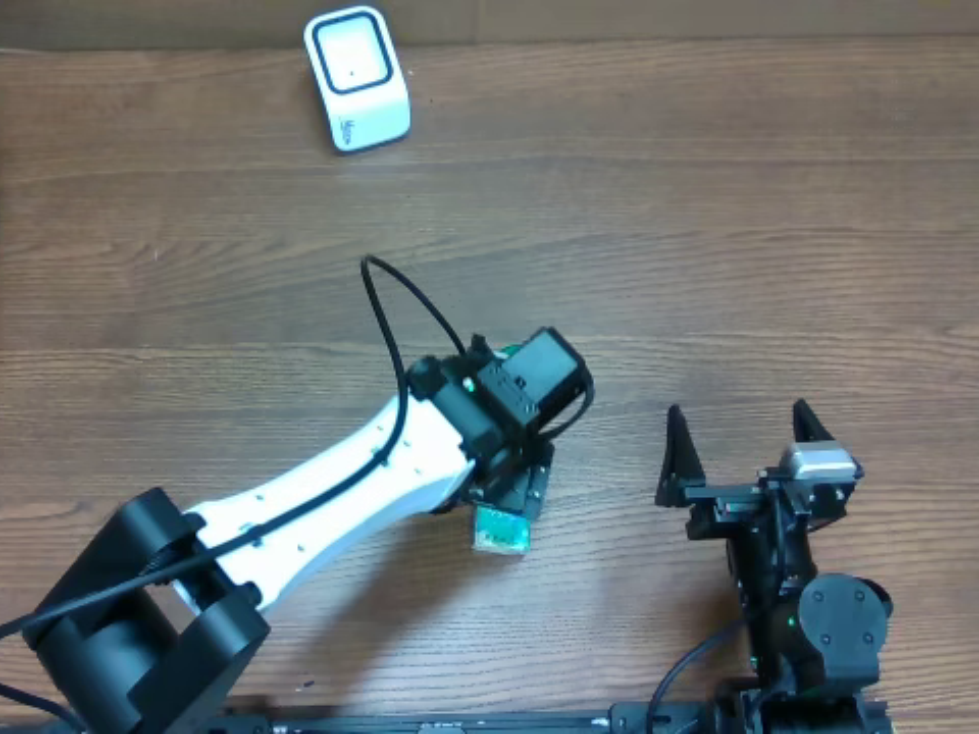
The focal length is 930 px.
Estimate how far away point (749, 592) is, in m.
0.688
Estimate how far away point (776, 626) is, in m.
0.629
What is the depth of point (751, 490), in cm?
68.9
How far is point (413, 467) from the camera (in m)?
0.527
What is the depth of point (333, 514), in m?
0.486
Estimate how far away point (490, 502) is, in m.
0.742
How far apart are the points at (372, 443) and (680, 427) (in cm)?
31.3
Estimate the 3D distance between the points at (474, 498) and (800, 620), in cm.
25.4
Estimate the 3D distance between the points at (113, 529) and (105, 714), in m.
0.091
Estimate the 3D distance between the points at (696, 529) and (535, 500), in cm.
12.6
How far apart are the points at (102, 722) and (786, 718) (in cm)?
45.4
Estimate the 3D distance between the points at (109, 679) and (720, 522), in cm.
45.5
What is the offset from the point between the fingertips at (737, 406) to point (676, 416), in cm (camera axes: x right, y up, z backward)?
-5.3, -0.8, 1.2
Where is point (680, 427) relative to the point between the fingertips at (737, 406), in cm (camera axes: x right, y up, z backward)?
-5.3, -1.5, 2.1
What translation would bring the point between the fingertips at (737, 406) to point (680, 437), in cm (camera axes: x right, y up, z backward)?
-5.5, -2.3, 2.8
